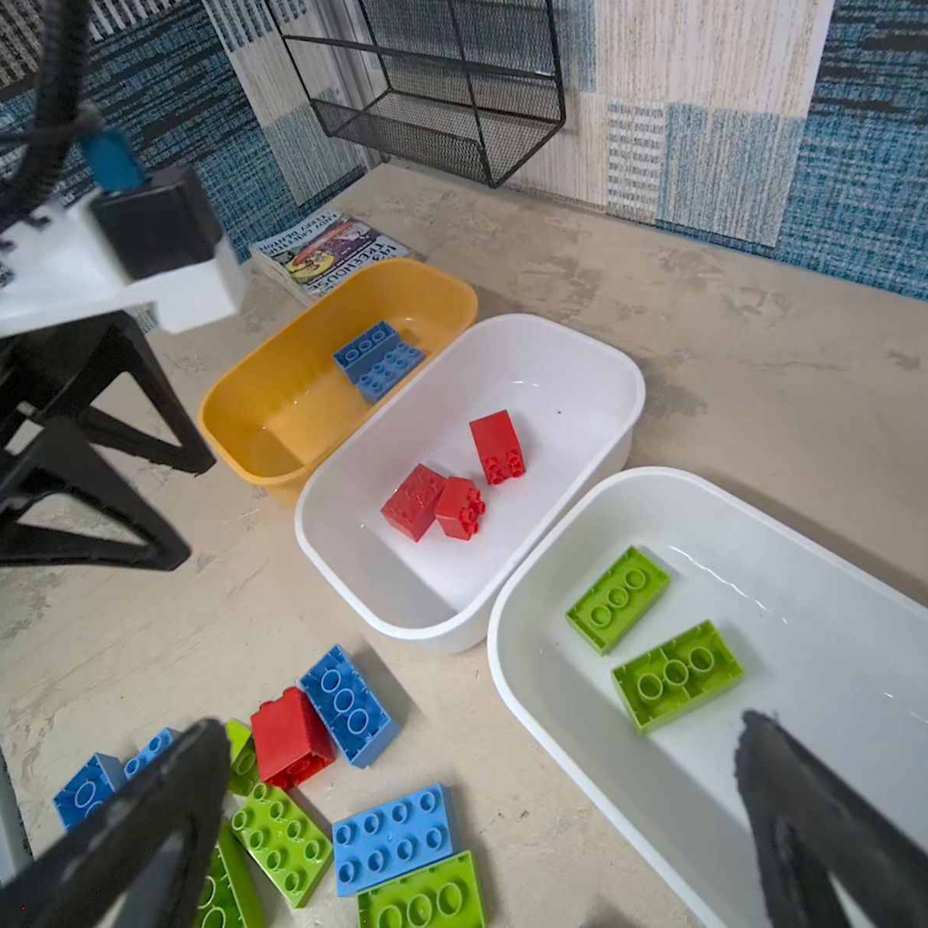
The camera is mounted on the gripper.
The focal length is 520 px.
In the image, the lime green studded plastic brick near (684,671) is, relative to the red lego near (292,742), on the right.
If the robot picked up the lime green studded plastic brick near (684,671), it would carry it to the lime green lego near (431,897) by moving it to the left in the frame.
The lime green lego near (431,897) is the target; the vertical direction the red lego near (292,742) needs to travel in the image is down.
